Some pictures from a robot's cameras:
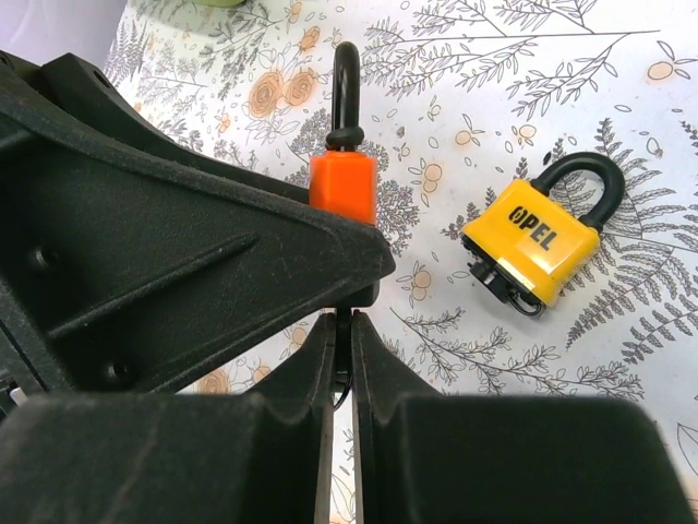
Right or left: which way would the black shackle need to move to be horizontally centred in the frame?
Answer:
Left
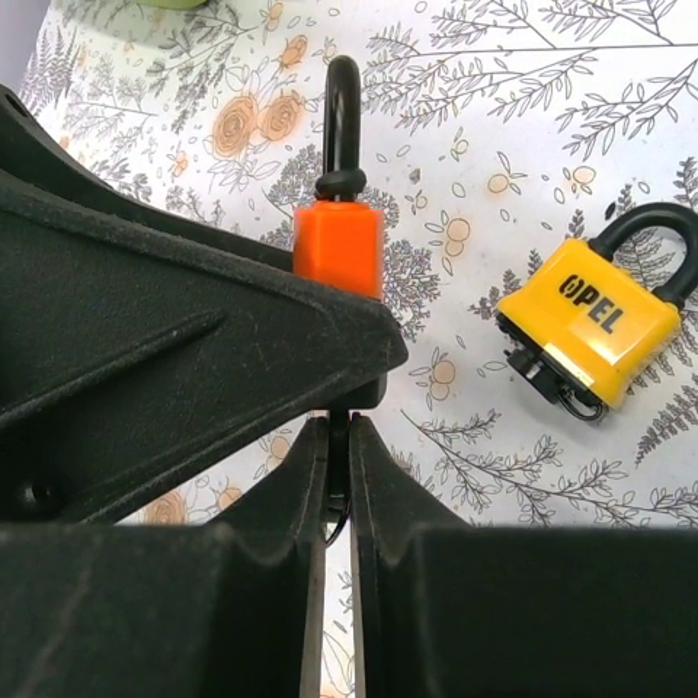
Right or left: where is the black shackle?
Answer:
Right
